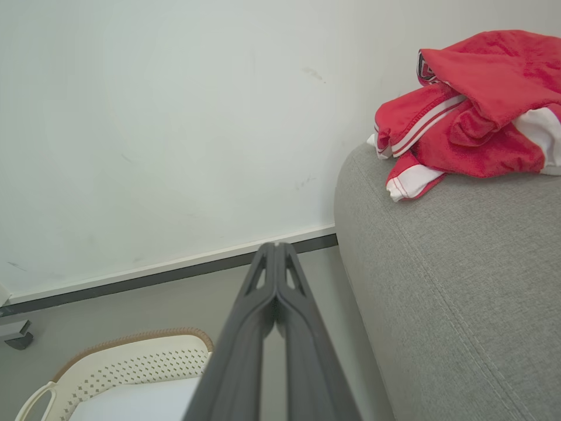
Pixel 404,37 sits 54 centimetres from the camera.
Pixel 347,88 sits 58 centimetres from the camera.
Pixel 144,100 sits 57 centimetres from the camera.
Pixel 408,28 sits 53 centimetres from the camera.
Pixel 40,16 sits 49 centimetres from the camera.
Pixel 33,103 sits 56 centimetres from the camera.
